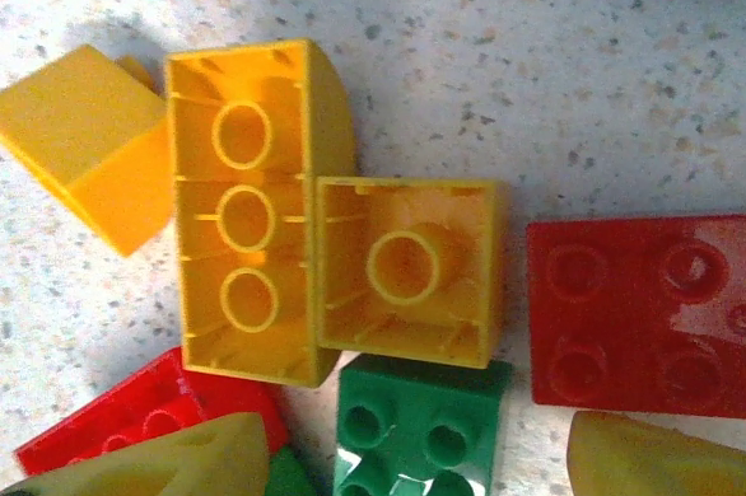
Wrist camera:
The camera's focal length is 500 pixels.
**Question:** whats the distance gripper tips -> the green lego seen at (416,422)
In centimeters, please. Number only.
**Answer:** 0.3

